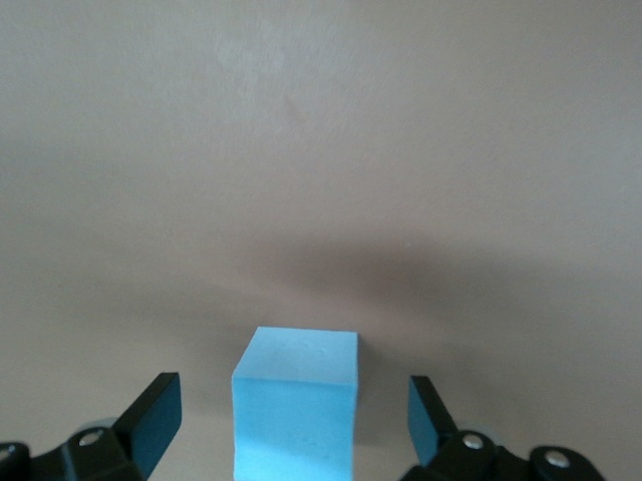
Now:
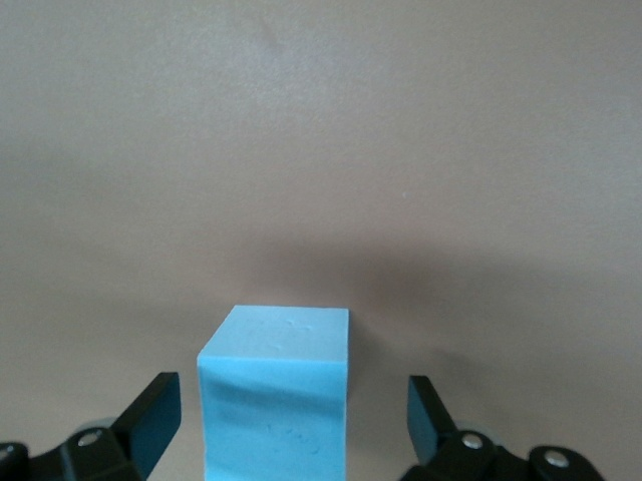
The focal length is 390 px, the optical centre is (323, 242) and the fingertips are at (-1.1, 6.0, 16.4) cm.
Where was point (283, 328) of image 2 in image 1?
[301, 350]
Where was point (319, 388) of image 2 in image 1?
[332, 405]
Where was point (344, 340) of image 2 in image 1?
[354, 363]
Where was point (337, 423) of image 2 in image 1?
[345, 434]
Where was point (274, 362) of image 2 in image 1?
[295, 382]
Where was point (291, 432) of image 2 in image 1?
[307, 440]
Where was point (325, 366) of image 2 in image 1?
[338, 387]
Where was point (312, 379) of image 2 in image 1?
[326, 397]
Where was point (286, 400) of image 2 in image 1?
[304, 414]
